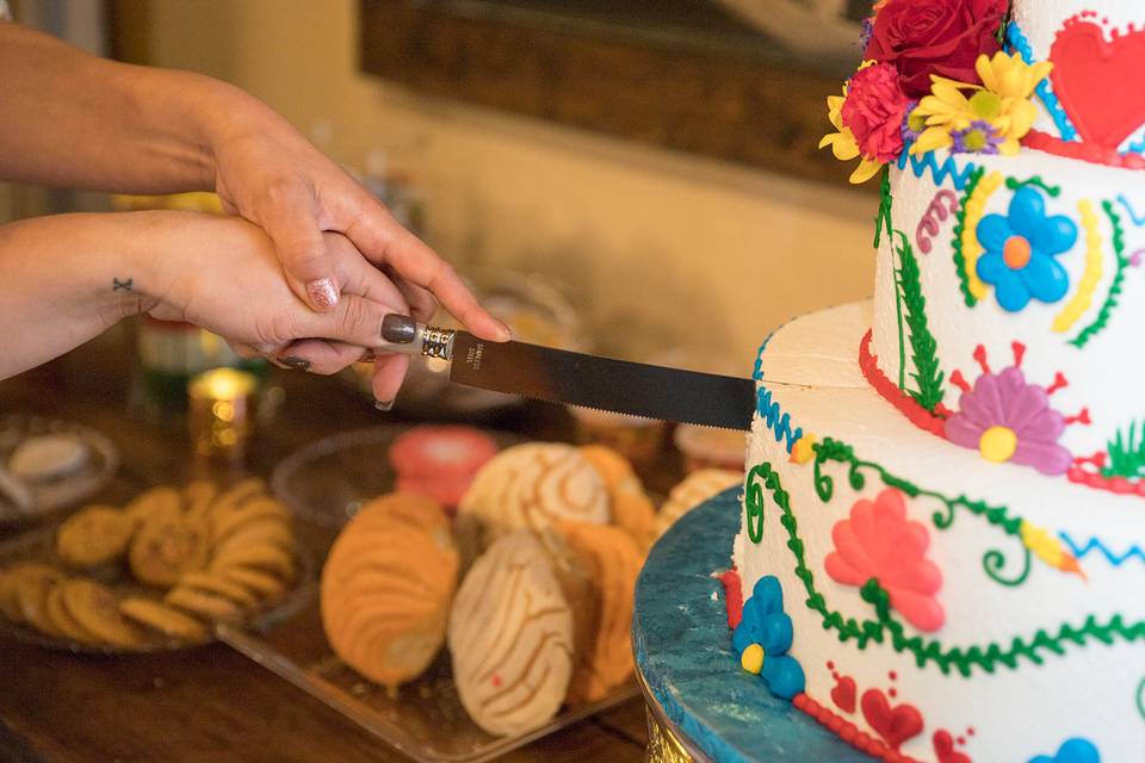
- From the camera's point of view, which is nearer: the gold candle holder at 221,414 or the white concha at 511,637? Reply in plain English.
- It's the white concha.
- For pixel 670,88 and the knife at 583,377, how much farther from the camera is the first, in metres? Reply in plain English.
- About 0.63 meters further away.
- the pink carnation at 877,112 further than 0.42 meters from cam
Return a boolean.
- True
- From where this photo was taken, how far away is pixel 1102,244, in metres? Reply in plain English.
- Around 0.96 meters.
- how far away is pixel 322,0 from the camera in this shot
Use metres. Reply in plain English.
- Depth: 2.18 meters.
